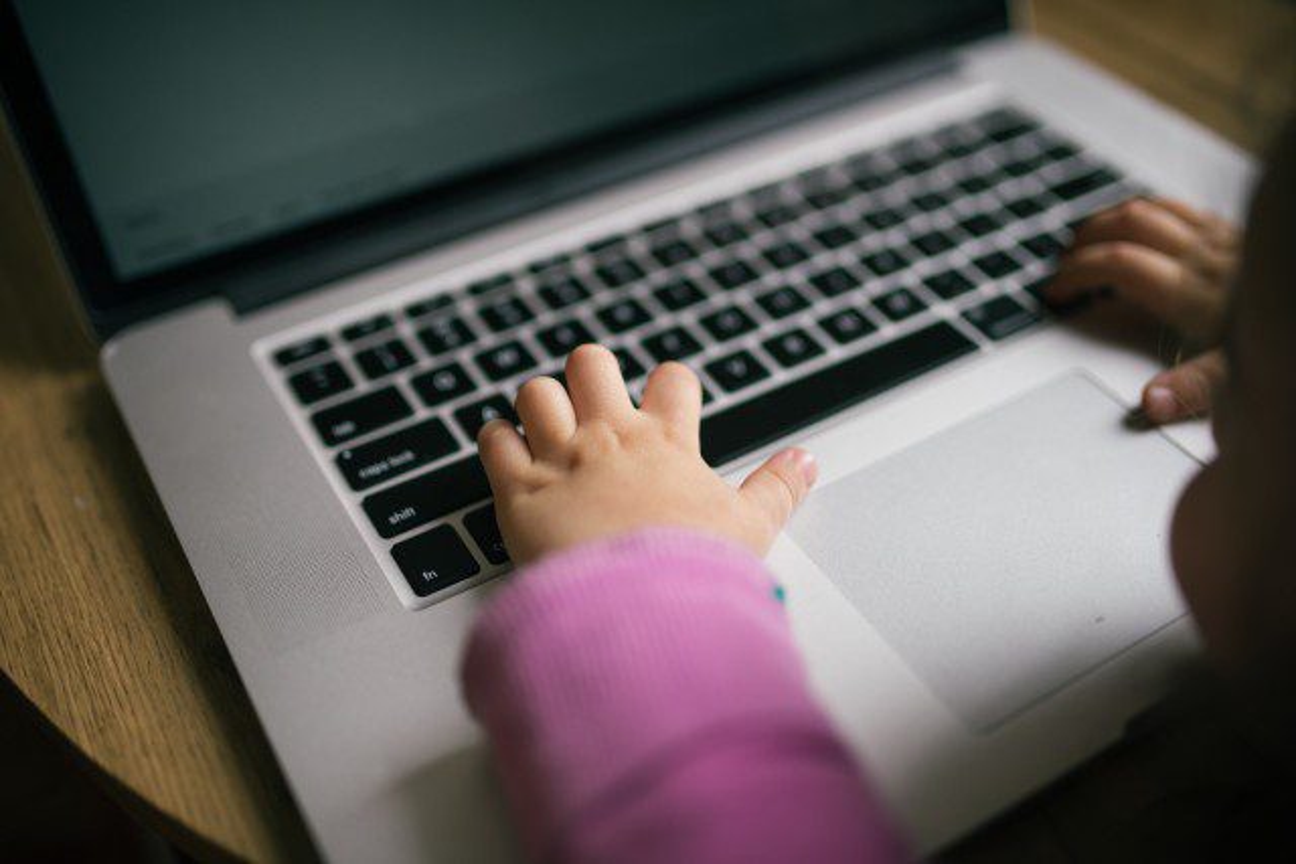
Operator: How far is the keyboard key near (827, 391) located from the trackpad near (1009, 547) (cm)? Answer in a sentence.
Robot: From the keyboard key near (827, 391) to the trackpad near (1009, 547) it is 6.3 cm.
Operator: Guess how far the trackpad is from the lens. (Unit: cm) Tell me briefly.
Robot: The depth of the trackpad is 37.1 cm.
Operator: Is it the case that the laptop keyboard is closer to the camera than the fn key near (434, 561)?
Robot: nope
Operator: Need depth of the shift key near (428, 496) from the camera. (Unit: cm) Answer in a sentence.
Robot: Judging by eye, the shift key near (428, 496) is 38.4 cm from the camera.
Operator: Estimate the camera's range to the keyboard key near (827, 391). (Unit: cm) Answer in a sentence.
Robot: Looking through the camera, the keyboard key near (827, 391) is about 40.8 cm away.
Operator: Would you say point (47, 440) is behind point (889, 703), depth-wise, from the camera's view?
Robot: yep
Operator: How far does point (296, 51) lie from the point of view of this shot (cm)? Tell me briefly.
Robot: Along the camera's viewing axis, point (296, 51) is 41.6 cm out.
